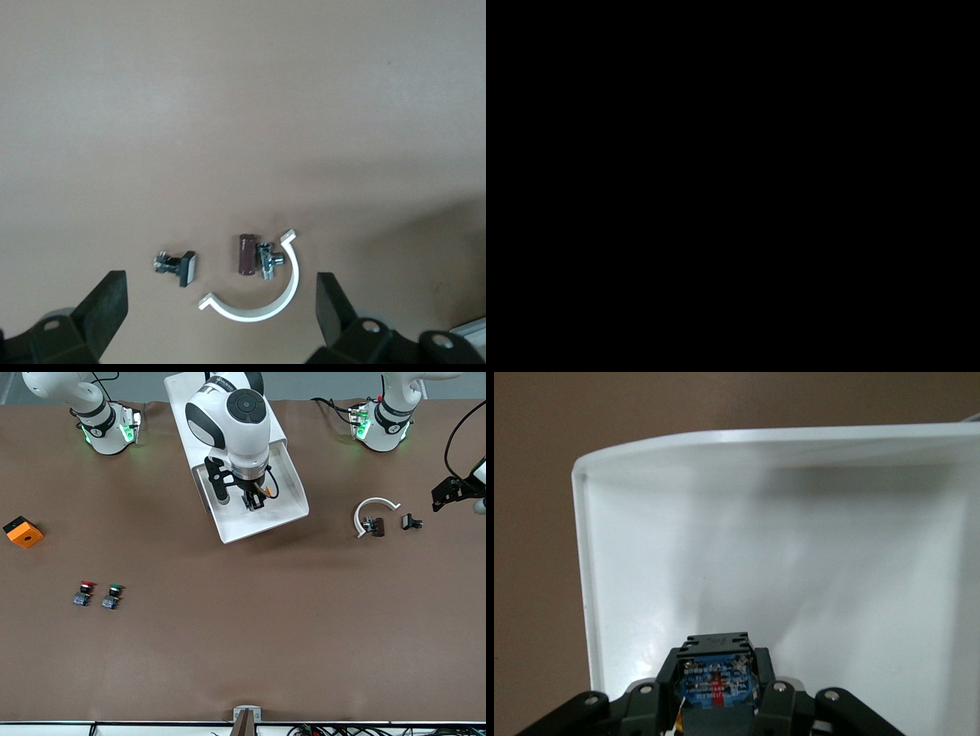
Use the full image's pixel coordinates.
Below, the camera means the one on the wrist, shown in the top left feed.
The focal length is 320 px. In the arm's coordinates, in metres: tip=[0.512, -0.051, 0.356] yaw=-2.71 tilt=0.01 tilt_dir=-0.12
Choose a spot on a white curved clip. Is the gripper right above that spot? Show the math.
White curved clip: pixel (260, 308)
Going straight down, the gripper lands at: (237, 188)
Error right in the picture ≈ 0.035 m
Error up in the picture ≈ -0.206 m
Picture right, in the arm's axes = (cos(yaw), sin(yaw)) = (cos(-2.71), sin(-2.71)) = (-0.908, -0.418)
Picture up, in the arm's axes = (-sin(yaw), cos(yaw)) = (0.418, -0.908)
Move = error right · picture right + error up · picture up = 0.035 · (-0.908, -0.418) + (-0.206) · (0.418, -0.908) = (-0.118, 0.172) m
New position = tip + move = (0.512, -0.051) + (-0.118, 0.172) = (0.394, 0.121) m
Distance to move = √((-0.118)² + 0.172²) = 0.209 m
Lined up (within 0.02 m)? 0.209 ≥ 0.02, so no
